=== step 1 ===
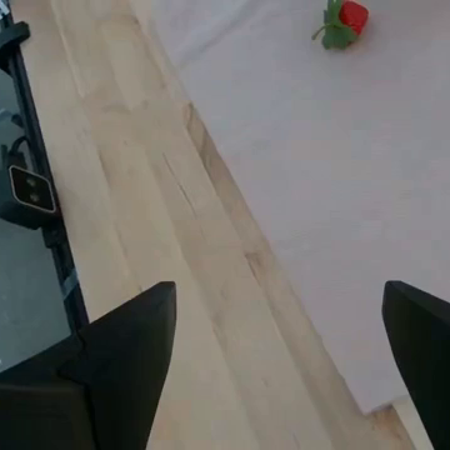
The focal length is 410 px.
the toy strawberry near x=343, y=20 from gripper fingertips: 27.9 cm
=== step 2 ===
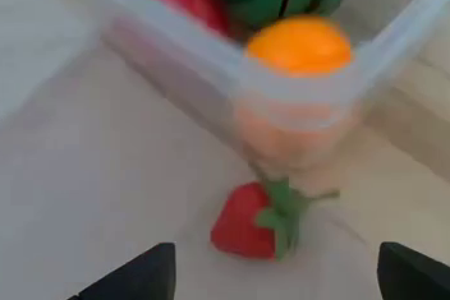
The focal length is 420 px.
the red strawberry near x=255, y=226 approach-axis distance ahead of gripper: 5.5 cm
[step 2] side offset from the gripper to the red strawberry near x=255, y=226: Left by 0.7 cm
